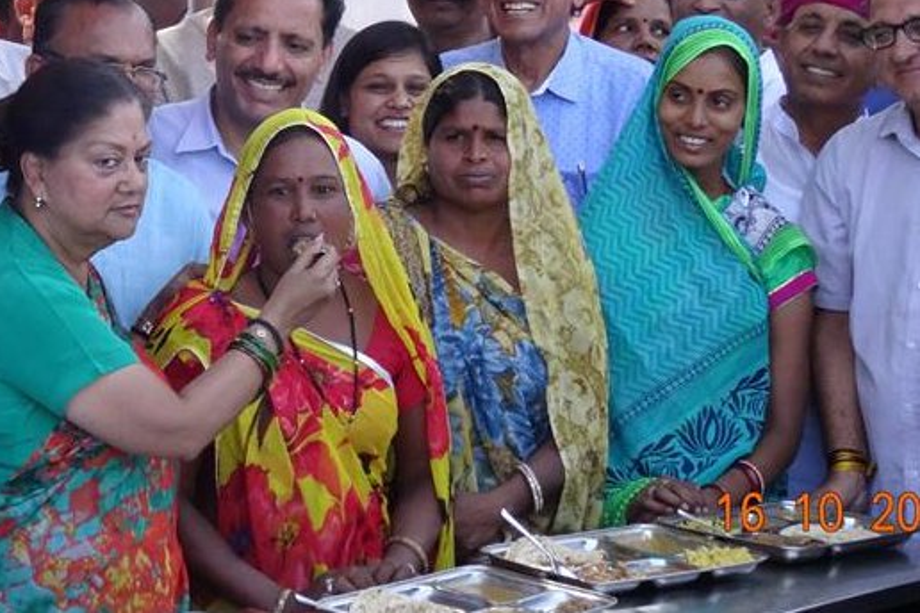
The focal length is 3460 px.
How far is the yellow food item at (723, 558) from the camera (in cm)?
673.1
